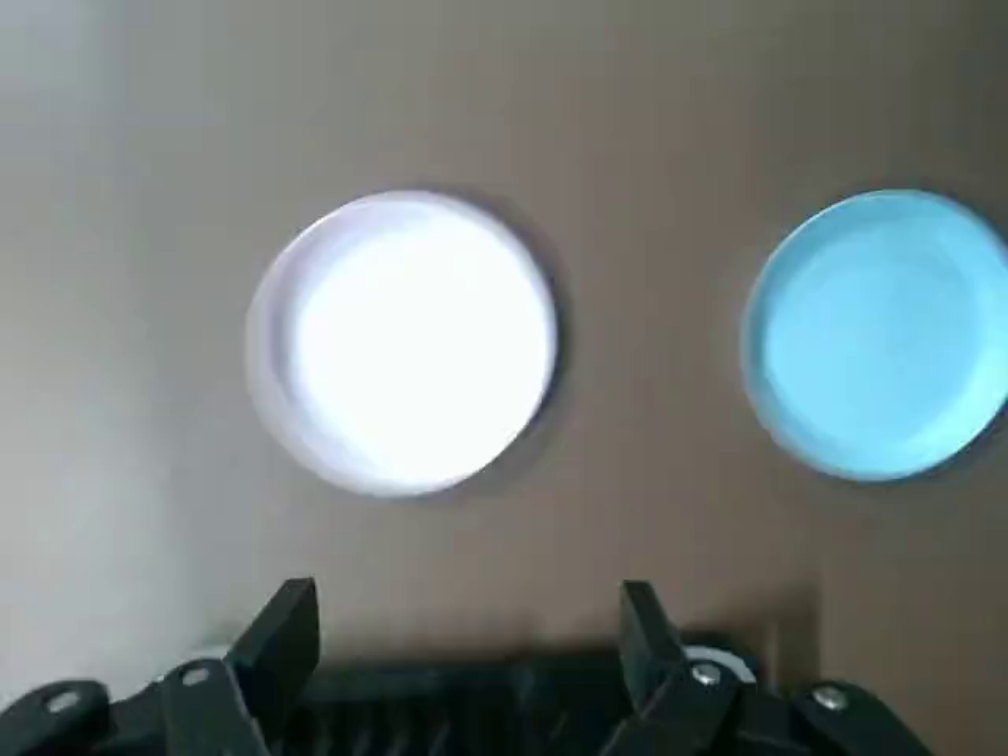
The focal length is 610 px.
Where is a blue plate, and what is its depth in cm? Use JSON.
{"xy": [881, 355], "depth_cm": 41.3}
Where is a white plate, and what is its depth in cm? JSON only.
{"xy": [407, 337], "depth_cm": 40.3}
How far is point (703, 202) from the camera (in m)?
0.402
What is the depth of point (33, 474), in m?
0.404
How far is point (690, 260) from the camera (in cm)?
40.5
